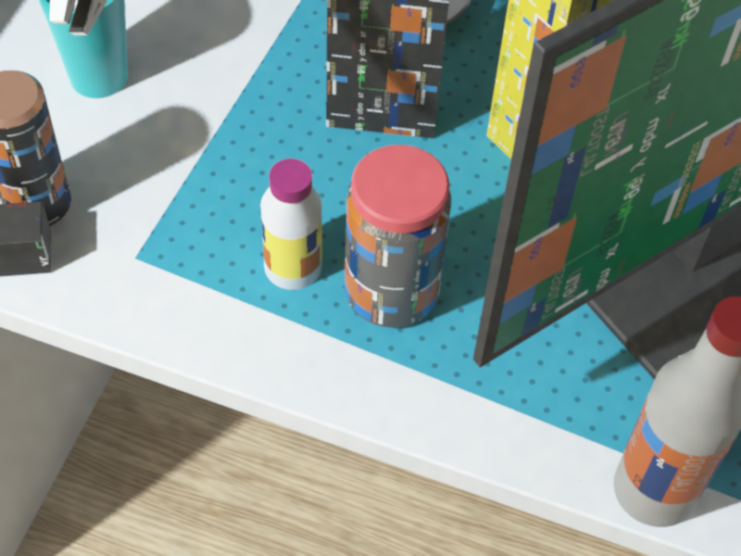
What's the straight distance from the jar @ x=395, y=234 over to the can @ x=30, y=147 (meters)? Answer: 0.275
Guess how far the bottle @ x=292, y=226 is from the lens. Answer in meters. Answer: 0.985
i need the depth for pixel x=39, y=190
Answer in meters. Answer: 1.033
